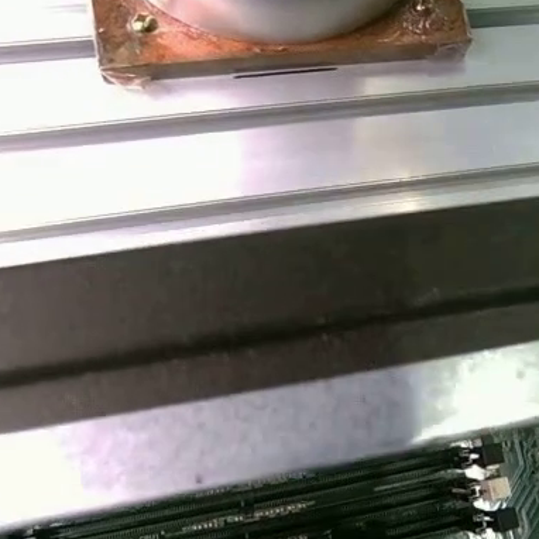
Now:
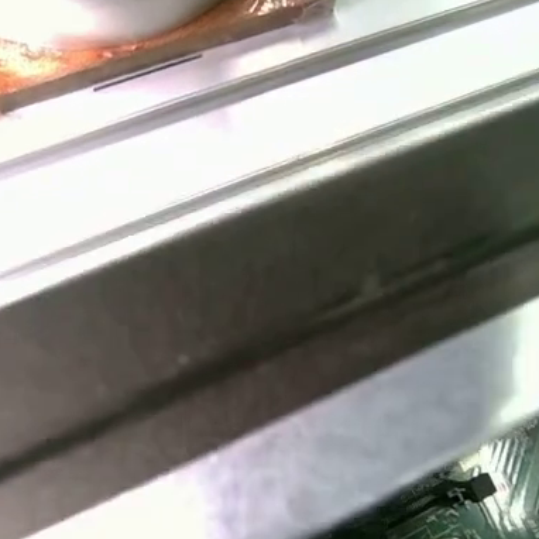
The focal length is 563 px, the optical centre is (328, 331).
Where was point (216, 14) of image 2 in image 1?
[359, 36]
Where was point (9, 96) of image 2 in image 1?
[162, 66]
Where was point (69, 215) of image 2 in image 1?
[187, 182]
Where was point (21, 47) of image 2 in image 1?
[184, 26]
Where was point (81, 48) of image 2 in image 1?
[234, 39]
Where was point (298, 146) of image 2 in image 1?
[404, 169]
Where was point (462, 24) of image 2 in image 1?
out of view
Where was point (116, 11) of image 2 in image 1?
[272, 14]
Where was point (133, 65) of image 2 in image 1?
[274, 63]
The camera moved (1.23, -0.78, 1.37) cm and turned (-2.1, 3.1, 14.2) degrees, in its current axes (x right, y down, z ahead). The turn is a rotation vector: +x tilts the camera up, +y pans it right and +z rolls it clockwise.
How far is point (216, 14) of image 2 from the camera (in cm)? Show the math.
In image 1: (359, 36)
Lens distortion: small
With the camera's turn undone = (359, 36) rotated by (2.1, -3.1, -14.2) degrees = (252, 14)
Shift in x = 252 - 216 = 36 px
Pixels from centre = 252 - 328 = -76 px
Depth = (focal length * move right - pixels from centre * move ahead) / shift = (563 * 1.23 - (-76) * 1.37) / 36 = (692.49 - (-104.12)) / 36 = 796.61 / 36 = 22.1 cm
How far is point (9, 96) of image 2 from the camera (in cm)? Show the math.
In image 1: (162, 66)
Lens distortion: too large to triangulate
Depth ≈ 20.1 cm
